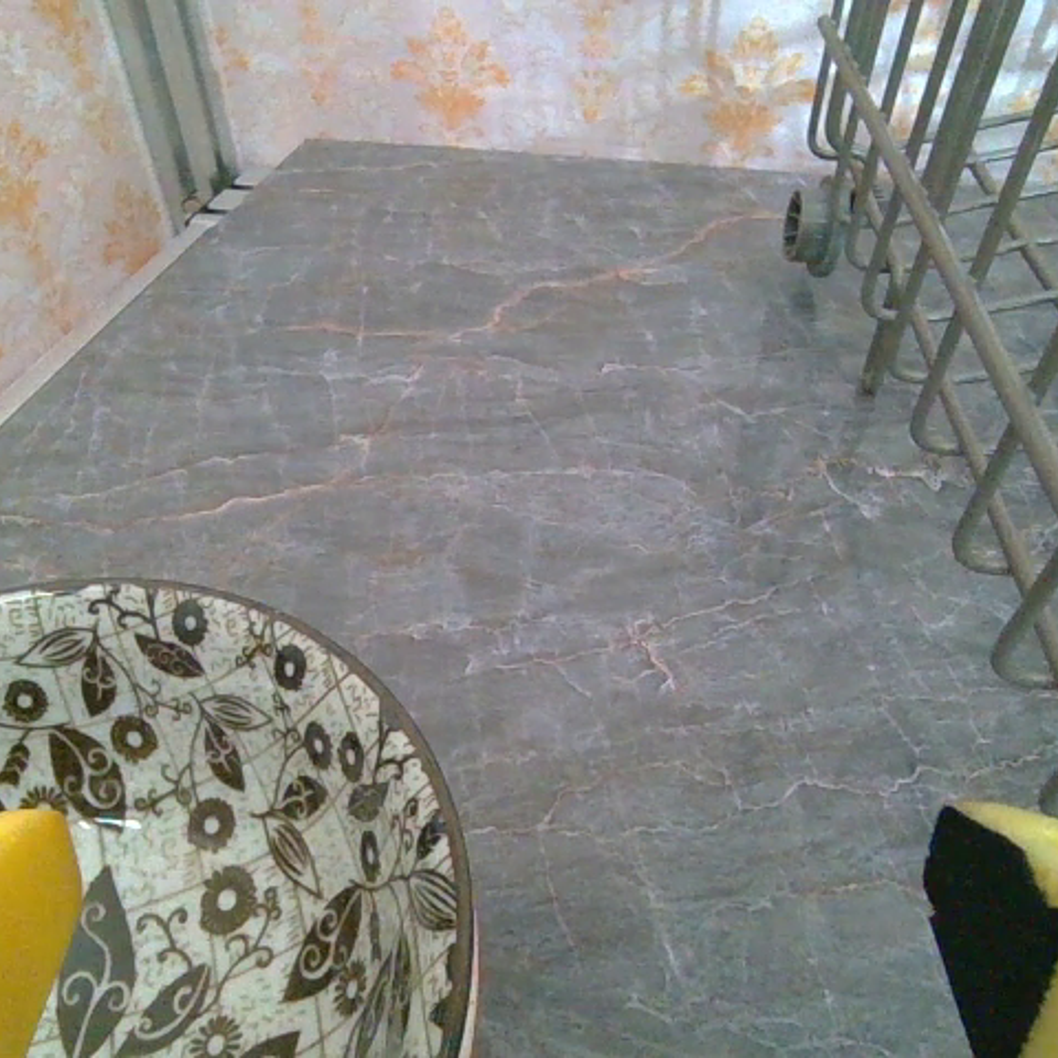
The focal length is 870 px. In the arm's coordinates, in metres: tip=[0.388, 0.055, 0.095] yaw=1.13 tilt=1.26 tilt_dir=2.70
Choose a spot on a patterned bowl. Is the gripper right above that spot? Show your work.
Patterned bowl: pixel (254, 794)
Where the gripper would land: (498, 920)
Error right in the picture ~ -0.043 m
Error up in the picture ~ 0.034 m
Picture right, in the arm's axes = (cos(yaw), sin(yaw)) = (cos(1.13), sin(1.13)) = (0.427, 0.904)
Picture up, in the arm's axes = (-sin(yaw), cos(yaw)) = (-0.904, 0.427)
Move = error right * picture right + error up * picture up = -0.043 * (0.427, 0.904) + 0.034 * (-0.904, 0.427) = (-0.049, -0.024) m
New position = tip + move = (0.388, 0.055) + (-0.049, -0.024) = (0.339, 0.031) m
Distance to move = sqrt((-0.049)**2 + (-0.024)**2) = 0.055 m
Lined up (within 0.02 m)? 0.055 >= 0.02, so no
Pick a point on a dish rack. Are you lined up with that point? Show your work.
Dish rack: pixel (1048, 270)
Where the gripper would land: (498, 920)
Error right in the picture ~ 0.213 m
Error up in the picture ~ 0.271 m
Picture right, in the arm's axes = (cos(yaw), sin(yaw)) = (cos(1.13), sin(1.13)) = (0.427, 0.904)
Picture up, in the arm's axes = (-sin(yaw), cos(yaw)) = (-0.904, 0.427)
Move = error right * picture right + error up * picture up = 0.213 * (0.427, 0.904) + 0.271 * (-0.904, 0.427) = (-0.154, 0.308) m
New position = tip + move = (0.388, 0.055) + (-0.154, 0.308) = (0.234, 0.363) m
Distance to move = sqrt((-0.154)**2 + 0.308**2) = 0.344 m
Lined up (within 0.02 m)? 0.344 >= 0.02, so no
